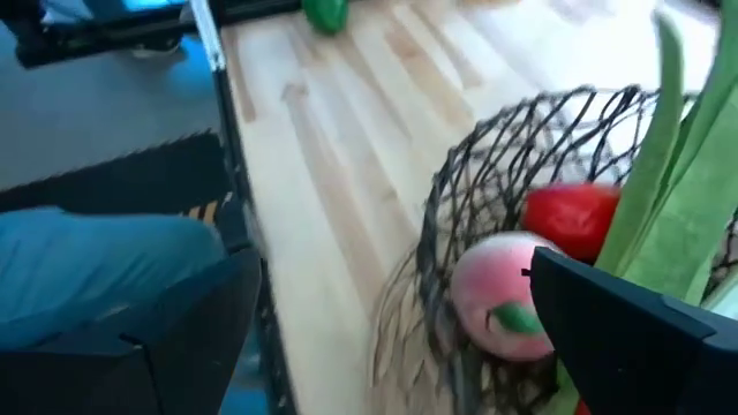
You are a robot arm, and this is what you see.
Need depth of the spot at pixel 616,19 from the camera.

~56.7 centimetres

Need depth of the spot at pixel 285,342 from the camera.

~29.3 centimetres

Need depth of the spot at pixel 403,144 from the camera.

~42.2 centimetres

